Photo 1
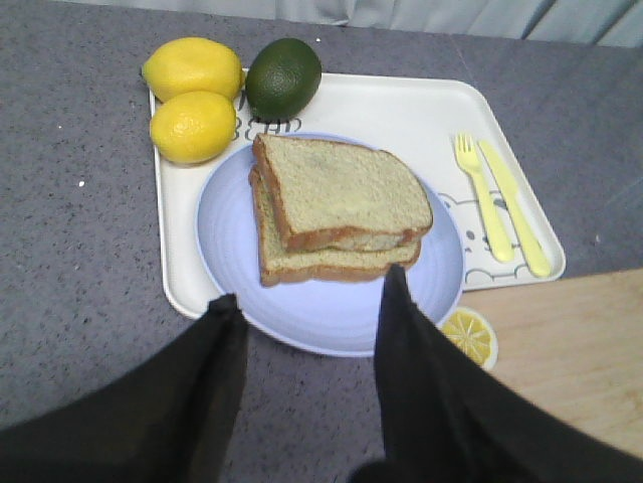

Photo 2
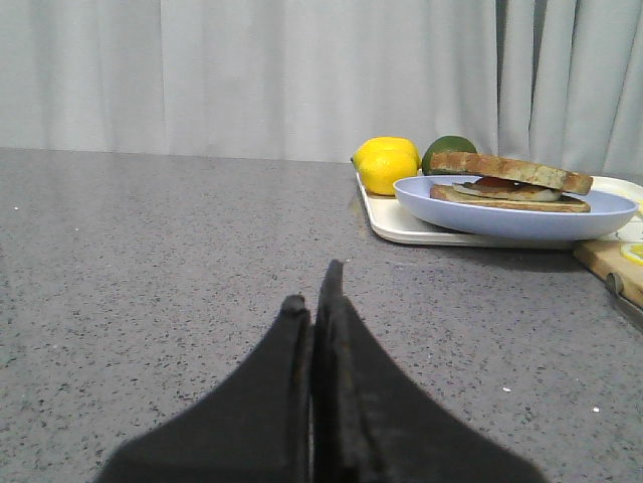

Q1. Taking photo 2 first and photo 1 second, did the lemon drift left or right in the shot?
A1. Left.

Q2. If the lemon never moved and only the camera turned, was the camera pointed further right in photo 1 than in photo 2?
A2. Yes.

